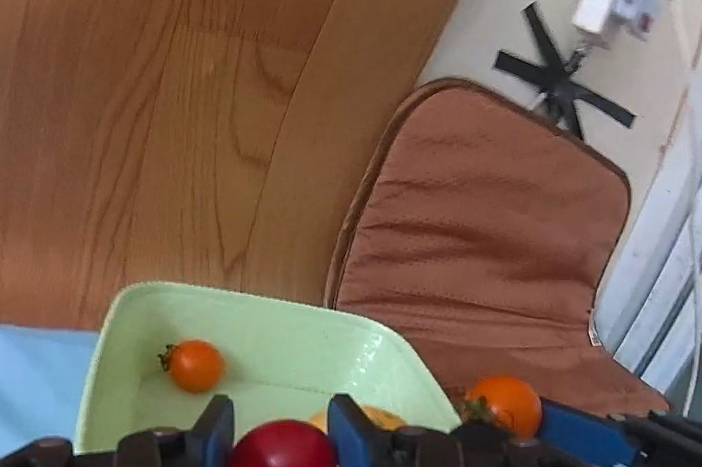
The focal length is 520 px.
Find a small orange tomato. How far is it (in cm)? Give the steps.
Location: (195, 364)
Endpoints: (170, 343), (217, 385)
Span in pixels = √((217 − 170)² + (385 − 343)²) = 63 px
Physical span ≈ 3.6 cm
Distance from the camera = focal length × physical span / span in pixels = 520 × 3.6 / 63 = 29.7 cm
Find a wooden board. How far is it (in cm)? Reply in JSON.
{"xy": [69, 56], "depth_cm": 26.8}
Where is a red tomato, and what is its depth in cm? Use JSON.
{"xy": [285, 466], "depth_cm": 13.1}
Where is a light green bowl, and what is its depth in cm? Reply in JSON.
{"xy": [276, 318], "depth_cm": 31.5}
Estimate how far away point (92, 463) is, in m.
0.095
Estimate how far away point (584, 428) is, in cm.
16.8
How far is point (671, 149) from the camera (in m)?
0.512
